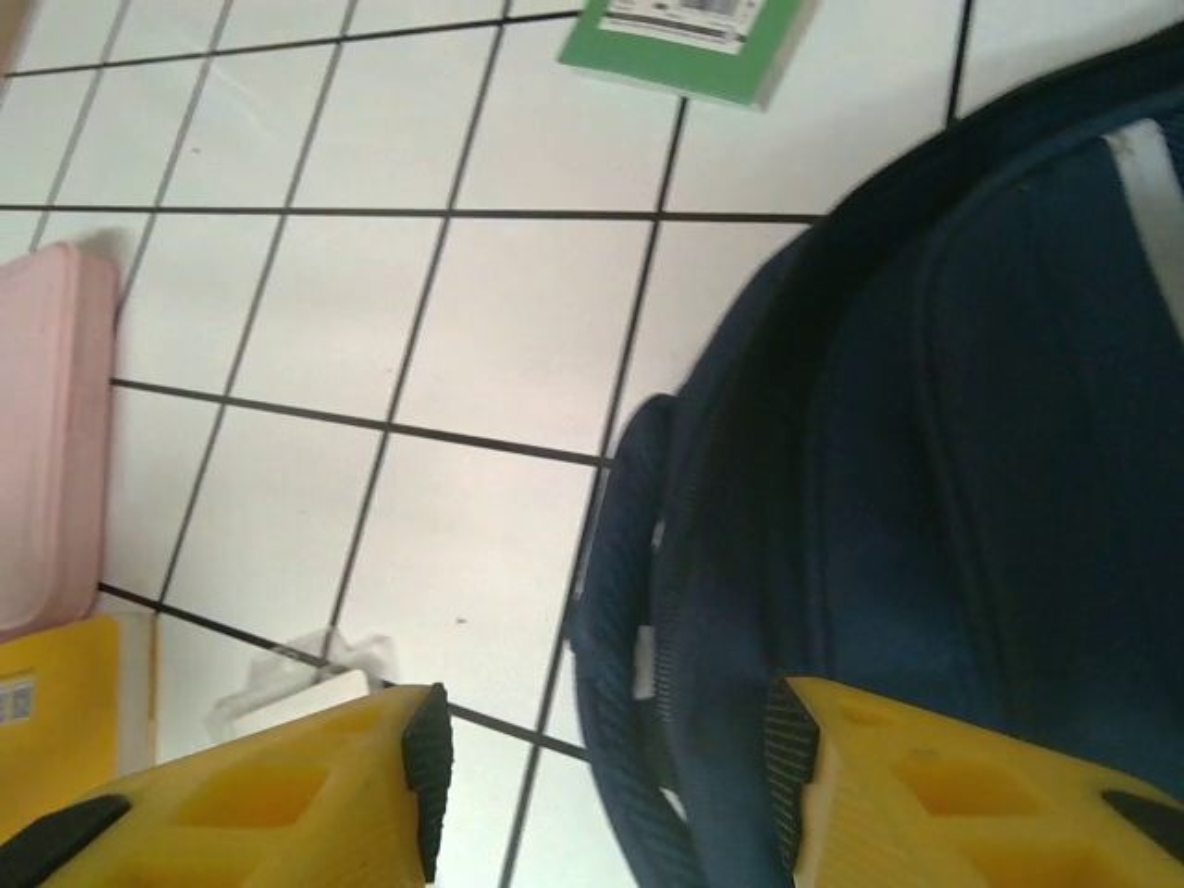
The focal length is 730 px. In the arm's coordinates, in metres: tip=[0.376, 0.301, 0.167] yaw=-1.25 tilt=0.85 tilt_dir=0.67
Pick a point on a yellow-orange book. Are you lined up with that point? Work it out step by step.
Yellow-orange book: pixel (76, 683)
Where the gripper would land if lowered straight down: (735, 706)
Error right in the image ≈ -0.300 m
Error up in the image ≈ 0.011 m
Image right, in the arm's axes = (cos(yaw), sin(yaw)) = (cos(-1.25), sin(-1.25)) = (0.315, -0.949)
Image up, in the arm's axes = (-sin(yaw), cos(yaw)) = (0.949, 0.315)
Move = error right × image right + error up × image up = -0.300 × (0.315, -0.949) + 0.011 × (0.949, 0.315) = (-0.084, 0.288) m
Target = tip + move = (0.376, 0.301) + (-0.084, 0.288) = (0.292, 0.589) m
Length of the move = √((-0.084)² + 0.288²) = 0.300 m
Lined up (within 0.02 m)? 0.300 ≥ 0.02, so no
